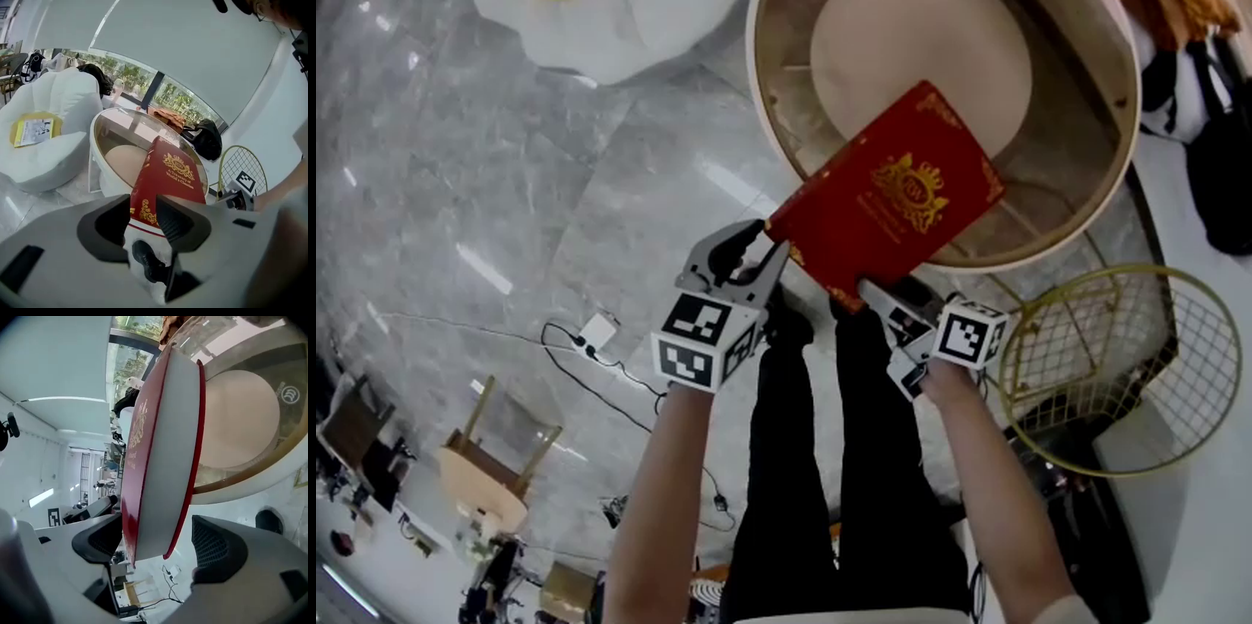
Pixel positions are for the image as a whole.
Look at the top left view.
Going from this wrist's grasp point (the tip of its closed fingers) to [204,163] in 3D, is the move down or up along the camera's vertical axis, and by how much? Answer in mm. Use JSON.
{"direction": "down", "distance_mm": 45}

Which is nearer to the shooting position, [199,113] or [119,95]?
[119,95]

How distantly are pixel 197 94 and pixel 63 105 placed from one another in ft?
3.509

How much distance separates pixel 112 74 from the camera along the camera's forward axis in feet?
3.158

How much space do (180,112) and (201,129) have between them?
416mm

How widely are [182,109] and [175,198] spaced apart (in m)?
1.190

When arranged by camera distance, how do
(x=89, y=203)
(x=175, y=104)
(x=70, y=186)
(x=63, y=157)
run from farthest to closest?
(x=175, y=104)
(x=70, y=186)
(x=63, y=157)
(x=89, y=203)

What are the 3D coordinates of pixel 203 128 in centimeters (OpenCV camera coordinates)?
(40.5, -20.7, 69.7)

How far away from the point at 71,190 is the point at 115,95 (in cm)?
79.3

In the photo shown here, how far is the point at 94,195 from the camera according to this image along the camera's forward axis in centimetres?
46.1

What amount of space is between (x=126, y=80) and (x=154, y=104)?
578mm

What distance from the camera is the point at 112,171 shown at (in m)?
0.181

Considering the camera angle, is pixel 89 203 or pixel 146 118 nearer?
pixel 89 203

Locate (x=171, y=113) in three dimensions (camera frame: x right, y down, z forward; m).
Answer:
(0.162, -0.371, 0.793)

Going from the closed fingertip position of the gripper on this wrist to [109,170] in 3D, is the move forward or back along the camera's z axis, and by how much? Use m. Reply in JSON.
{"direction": "forward", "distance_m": 0.068}

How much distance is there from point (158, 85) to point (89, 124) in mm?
748

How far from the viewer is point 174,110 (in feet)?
3.523

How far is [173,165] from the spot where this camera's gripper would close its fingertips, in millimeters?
139

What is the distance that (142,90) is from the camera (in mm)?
1068

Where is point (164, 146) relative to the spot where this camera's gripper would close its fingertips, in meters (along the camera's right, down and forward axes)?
(0.036, -0.072, 0.153)

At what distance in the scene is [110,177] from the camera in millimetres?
177

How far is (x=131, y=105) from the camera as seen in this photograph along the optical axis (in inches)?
30.64

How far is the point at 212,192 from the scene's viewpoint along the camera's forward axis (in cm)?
111.7

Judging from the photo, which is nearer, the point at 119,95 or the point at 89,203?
the point at 89,203

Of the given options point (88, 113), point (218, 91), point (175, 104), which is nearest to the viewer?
point (88, 113)

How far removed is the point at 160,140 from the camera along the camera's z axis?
11.15 inches

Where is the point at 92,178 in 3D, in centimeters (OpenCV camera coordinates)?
(-37.0, 15.2, 47.2)
